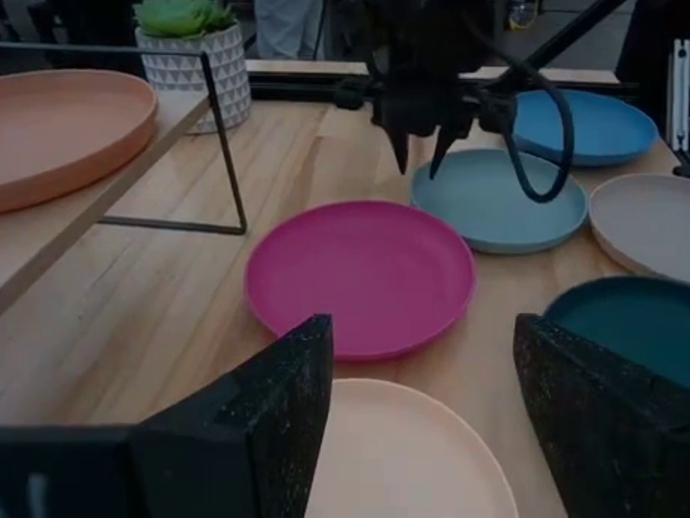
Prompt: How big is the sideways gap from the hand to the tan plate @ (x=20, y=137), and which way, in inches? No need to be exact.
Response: left 11 in

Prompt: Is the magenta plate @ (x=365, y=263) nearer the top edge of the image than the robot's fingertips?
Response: yes

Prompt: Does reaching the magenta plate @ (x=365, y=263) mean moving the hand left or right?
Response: left

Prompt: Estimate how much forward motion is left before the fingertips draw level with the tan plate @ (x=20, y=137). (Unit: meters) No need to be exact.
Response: 0.25 m

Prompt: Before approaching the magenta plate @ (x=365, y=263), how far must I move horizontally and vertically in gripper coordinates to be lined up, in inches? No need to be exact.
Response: left 1 in and down 4 in

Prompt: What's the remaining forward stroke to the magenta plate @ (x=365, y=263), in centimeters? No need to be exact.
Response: 32 cm

